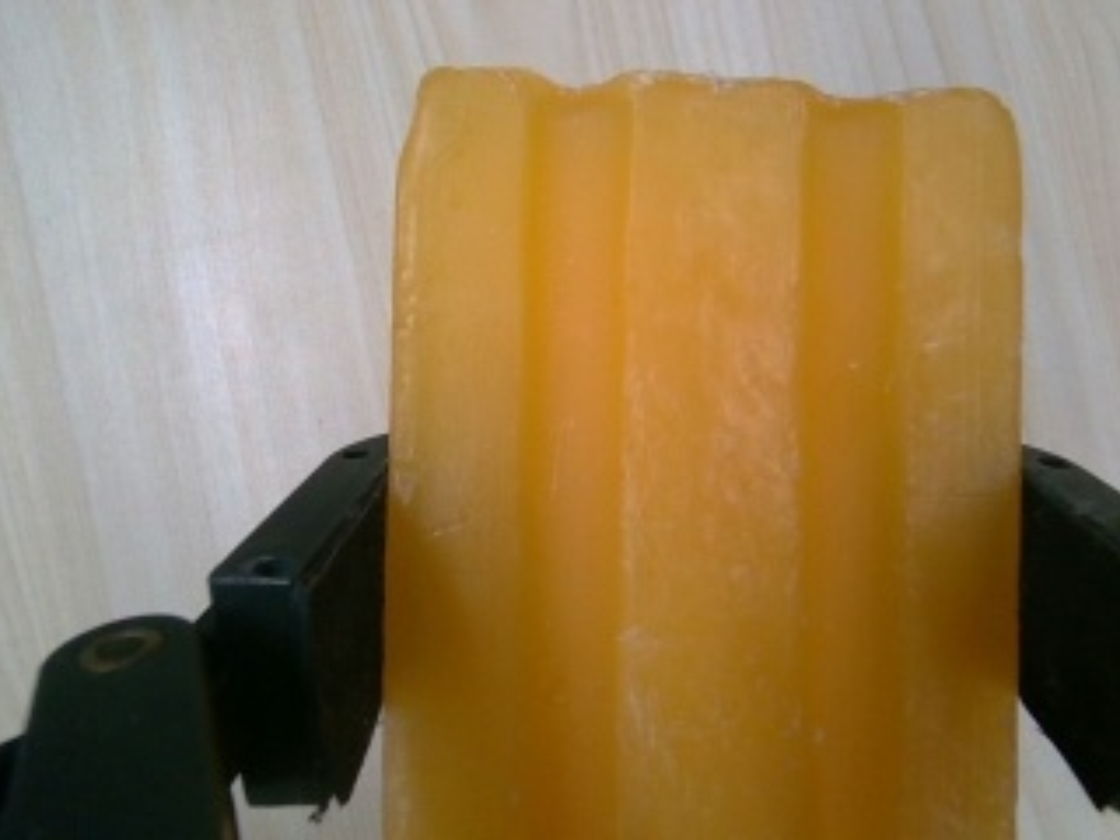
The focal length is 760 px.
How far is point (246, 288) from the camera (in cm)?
21.1
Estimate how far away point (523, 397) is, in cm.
7.8
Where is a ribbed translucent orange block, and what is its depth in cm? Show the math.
Position in the image: (701, 624)
Endpoints: (392, 454), (1015, 462)
Size in the image = √((1015 − 392)² + (462 − 454)²) = 623 px
Physical size ≈ 6.4 cm
Depth = focal length × physical size / size in the image = 760 × 6.4 / 623 = 7.8 cm
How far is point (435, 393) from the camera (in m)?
0.078
